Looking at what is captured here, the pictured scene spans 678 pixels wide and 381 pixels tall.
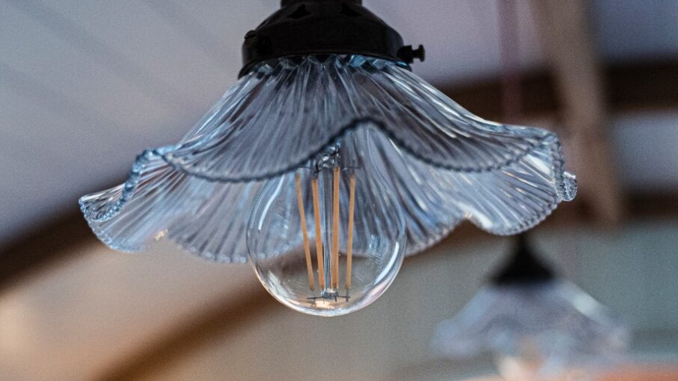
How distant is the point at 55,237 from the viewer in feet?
12.3

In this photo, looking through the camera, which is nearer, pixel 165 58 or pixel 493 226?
pixel 493 226

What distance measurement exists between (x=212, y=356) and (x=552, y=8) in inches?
155

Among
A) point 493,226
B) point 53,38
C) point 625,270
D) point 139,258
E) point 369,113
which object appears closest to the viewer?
point 369,113

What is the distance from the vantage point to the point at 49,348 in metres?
5.04

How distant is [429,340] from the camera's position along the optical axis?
5.60m

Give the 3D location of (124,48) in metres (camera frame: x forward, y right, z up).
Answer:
(2.75, -0.60, 0.40)

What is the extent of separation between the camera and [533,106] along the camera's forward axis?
11.7 ft

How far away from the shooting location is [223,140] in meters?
0.86

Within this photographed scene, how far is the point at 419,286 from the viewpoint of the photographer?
568 cm

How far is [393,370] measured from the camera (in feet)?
18.4

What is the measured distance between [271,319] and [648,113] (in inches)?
118

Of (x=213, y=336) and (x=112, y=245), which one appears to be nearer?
(x=112, y=245)

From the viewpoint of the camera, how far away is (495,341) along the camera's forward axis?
261 cm

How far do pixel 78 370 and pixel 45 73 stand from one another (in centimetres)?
323

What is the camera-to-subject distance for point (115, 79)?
2.91 meters

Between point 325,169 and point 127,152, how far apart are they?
2.62 meters

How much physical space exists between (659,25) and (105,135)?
1.83 meters

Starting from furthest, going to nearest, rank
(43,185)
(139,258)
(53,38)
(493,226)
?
(139,258) → (43,185) → (53,38) → (493,226)

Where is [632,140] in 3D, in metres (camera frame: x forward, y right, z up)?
(4.33, 1.29, 0.22)

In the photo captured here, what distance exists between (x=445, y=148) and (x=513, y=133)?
63 millimetres

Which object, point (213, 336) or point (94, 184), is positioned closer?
point (94, 184)

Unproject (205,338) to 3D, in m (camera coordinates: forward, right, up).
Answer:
(5.92, -0.82, -0.90)
